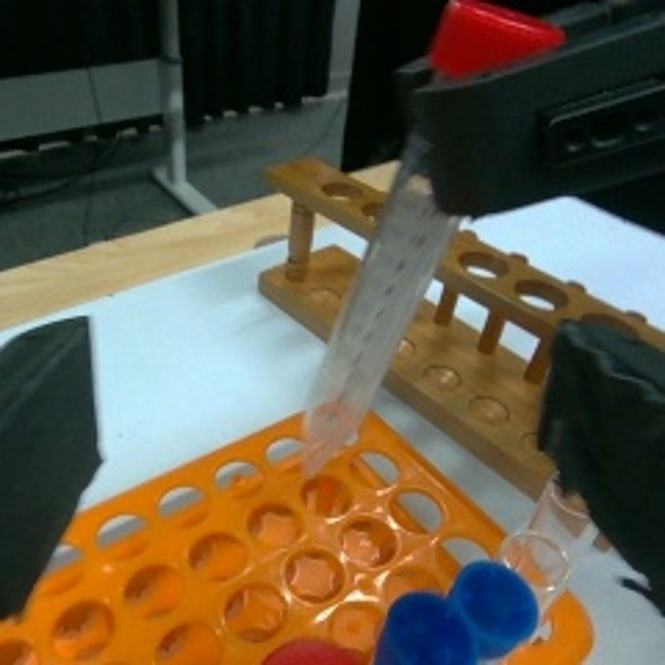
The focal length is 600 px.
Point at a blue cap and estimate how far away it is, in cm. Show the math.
Location: (425, 610)
Edge pixels: (383, 628), (466, 628)
Apparent span = 466 − 383 = 83 px
Actual span ≈ 1.5 cm
Depth = focal length × actual span ÷ apparent span = 600 × 1.5 ÷ 83 = 10.8 cm
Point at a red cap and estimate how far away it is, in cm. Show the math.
Location: (489, 34)
Edge pixels: (436, 38), (563, 38)
Apparent span = 563 − 436 = 127 px
Actual span ≈ 2.1 cm
Depth = focal length × actual span ÷ apparent span = 600 × 2.1 ÷ 127 = 9.9 cm
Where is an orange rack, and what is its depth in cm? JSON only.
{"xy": [239, 558], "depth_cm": 19.4}
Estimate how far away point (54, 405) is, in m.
0.08
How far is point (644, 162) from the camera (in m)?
0.10
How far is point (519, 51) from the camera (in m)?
0.10
